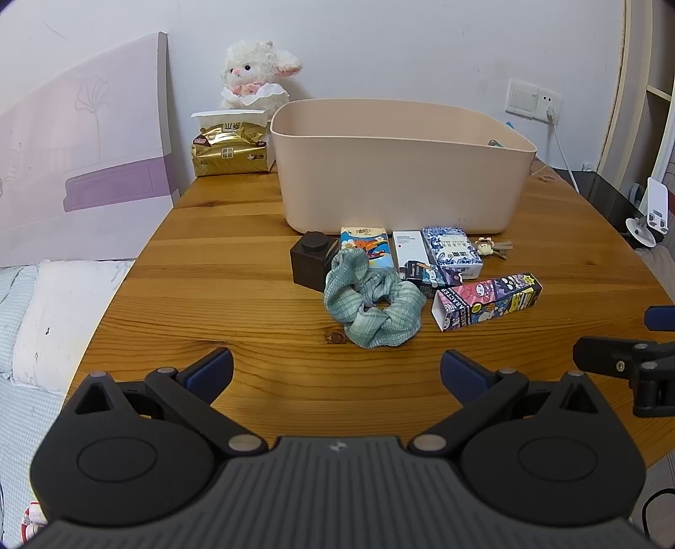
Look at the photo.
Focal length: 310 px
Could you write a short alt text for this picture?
An open robot gripper faces a wooden table holding a beige bin, a fabric scrunchie, several small boxes and a fluffy white plush toy.
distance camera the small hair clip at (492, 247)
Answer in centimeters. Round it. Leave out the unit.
32
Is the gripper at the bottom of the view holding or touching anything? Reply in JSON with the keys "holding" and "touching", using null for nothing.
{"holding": null, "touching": null}
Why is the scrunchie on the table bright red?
The scrunchie isn't red; it's a pale green-blue colour.
